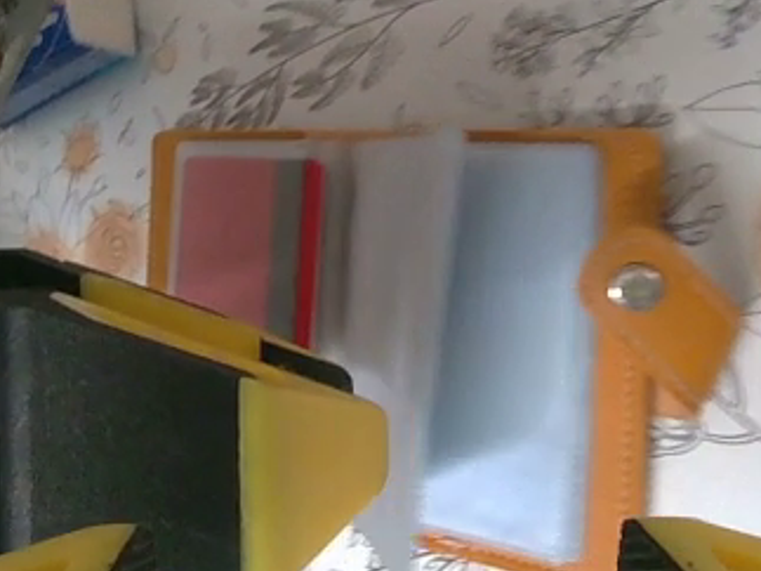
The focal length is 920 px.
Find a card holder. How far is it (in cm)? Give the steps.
Pixel: (474, 307)
Edge pixels: (442, 133), (442, 550)
Span in pixels = 550 - 133 = 417 px
Actual span ≈ 10.2 cm
Depth = focal length · actual span / span in pixels = 920 · 10.2 / 417 = 22.5 cm
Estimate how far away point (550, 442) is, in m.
0.206
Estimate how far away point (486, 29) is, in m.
0.231
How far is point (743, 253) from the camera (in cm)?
19.4
